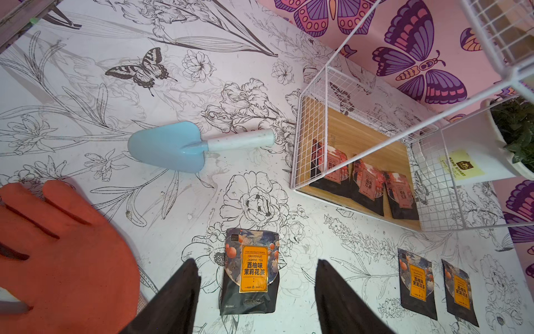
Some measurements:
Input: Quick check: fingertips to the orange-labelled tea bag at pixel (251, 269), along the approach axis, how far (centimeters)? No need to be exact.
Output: Something like 9 centimeters.
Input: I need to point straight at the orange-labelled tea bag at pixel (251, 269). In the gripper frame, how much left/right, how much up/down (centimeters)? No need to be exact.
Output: Move the gripper 1 centimeter to the left and 13 centimeters down.
